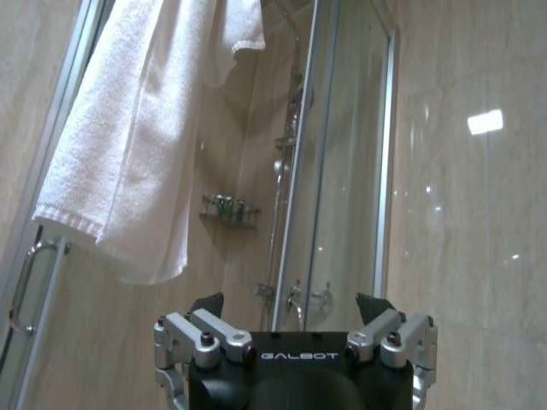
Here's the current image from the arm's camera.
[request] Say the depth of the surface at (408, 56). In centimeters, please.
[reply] Roughly 104.2 centimeters.
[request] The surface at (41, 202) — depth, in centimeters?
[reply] Its depth is about 41.7 centimeters.
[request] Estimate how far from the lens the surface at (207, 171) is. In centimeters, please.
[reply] Around 145.5 centimeters.
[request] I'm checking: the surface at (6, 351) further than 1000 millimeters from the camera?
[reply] no
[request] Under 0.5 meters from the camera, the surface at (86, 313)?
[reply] no
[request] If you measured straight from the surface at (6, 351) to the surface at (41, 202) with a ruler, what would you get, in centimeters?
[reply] approx 40.9 centimeters
